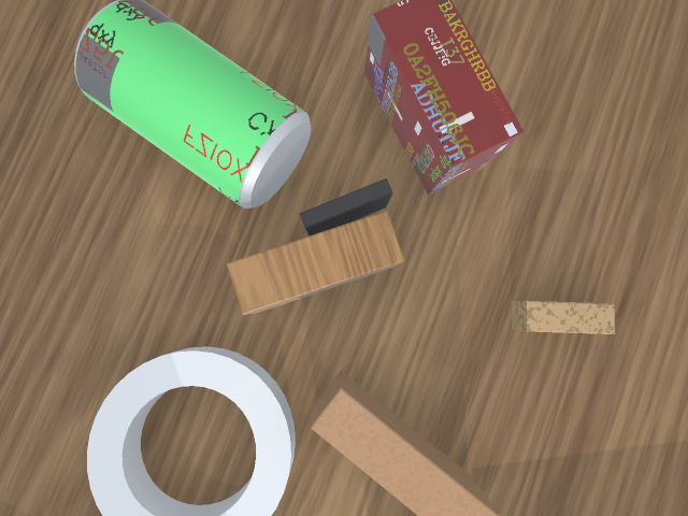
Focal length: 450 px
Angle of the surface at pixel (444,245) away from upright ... 90 degrees
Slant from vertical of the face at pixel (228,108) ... 85 degrees
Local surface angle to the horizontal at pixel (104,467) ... 0 degrees
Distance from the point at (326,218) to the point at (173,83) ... 0.106 meters
